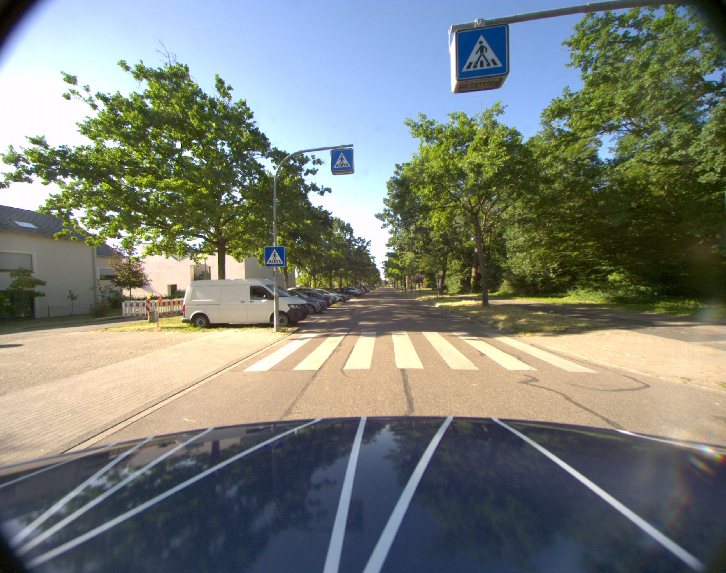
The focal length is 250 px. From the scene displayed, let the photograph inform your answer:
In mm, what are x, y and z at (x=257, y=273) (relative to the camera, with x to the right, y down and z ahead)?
(-18316, -2755, 43525)

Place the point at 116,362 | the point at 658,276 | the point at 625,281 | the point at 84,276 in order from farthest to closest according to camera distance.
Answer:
1. the point at 84,276
2. the point at 625,281
3. the point at 658,276
4. the point at 116,362

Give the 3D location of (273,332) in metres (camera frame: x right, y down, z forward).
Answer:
(-3.49, 1.63, 9.74)

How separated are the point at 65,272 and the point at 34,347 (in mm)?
21136

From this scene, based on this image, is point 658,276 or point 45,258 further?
point 45,258

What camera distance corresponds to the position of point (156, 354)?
7.11 meters

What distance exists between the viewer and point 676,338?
22.2ft

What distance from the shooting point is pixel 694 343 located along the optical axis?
6.29 m

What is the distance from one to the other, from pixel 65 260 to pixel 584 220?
129 ft

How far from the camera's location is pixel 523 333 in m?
8.32

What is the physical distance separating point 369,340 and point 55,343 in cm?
1096

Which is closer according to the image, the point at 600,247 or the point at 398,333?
the point at 398,333

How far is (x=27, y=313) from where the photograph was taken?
67.1ft

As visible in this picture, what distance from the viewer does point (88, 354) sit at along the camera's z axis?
7236mm

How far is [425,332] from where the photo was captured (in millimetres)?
9110

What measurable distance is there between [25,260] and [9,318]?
4617 millimetres

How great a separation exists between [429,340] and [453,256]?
106 ft

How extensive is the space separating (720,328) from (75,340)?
2134 cm

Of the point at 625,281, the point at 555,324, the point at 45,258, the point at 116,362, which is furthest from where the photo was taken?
the point at 45,258

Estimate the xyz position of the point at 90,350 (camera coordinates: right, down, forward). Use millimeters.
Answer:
(-8217, 1846, 7662)

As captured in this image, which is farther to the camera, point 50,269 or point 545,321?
point 50,269

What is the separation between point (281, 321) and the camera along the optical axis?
979 cm

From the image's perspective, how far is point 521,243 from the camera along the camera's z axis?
2210 centimetres
